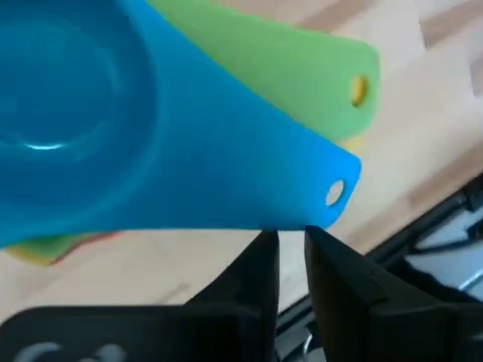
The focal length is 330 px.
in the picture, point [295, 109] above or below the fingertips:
above
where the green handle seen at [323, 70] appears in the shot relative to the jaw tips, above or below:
above
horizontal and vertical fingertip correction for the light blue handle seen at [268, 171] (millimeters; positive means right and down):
(-8, -23)
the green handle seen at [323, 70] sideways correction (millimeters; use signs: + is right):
+11
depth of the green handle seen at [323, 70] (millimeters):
108
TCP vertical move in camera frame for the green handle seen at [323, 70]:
up
